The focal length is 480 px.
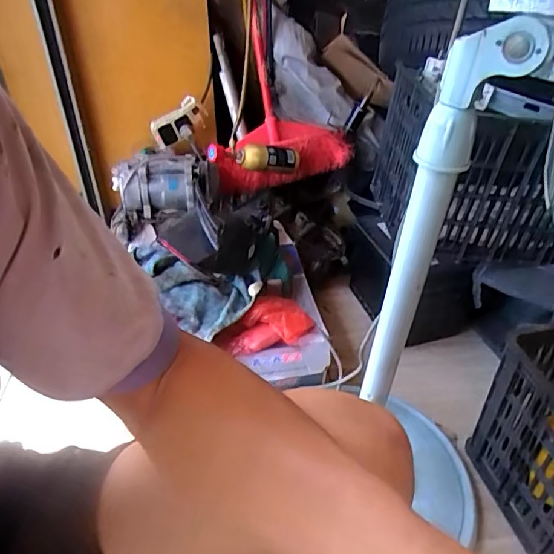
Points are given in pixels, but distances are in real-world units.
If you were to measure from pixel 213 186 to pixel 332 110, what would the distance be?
40.5cm

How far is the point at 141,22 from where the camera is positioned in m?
1.008

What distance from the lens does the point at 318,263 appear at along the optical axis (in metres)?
1.123

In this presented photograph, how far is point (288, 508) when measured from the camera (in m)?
0.229

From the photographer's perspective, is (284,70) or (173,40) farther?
(284,70)

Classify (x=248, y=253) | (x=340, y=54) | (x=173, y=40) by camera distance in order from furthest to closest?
(x=340, y=54) > (x=173, y=40) > (x=248, y=253)

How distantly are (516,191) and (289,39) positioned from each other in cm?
65.1

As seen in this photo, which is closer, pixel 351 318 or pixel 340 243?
pixel 351 318

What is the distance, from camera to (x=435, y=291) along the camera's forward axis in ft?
3.182

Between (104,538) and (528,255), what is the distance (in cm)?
84.9

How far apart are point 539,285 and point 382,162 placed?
401 mm

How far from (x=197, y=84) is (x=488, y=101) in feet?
2.003

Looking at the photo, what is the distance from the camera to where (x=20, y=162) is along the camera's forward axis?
0.703 feet

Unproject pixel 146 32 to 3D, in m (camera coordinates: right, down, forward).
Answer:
(-0.277, -0.518, 1.016)

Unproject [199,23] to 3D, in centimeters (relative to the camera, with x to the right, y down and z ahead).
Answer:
(-16.4, -53.7, 101.5)

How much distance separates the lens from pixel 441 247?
0.896 metres

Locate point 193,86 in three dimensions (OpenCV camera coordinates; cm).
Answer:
(-18.8, -42.7, 107.7)

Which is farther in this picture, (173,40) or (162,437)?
(173,40)

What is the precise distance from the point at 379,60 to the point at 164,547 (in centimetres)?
104.1

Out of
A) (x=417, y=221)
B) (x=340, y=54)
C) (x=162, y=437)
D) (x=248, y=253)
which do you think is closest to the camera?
(x=162, y=437)

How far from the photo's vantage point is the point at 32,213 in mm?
223

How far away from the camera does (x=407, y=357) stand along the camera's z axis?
1.011 metres

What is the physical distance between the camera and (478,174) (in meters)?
0.777
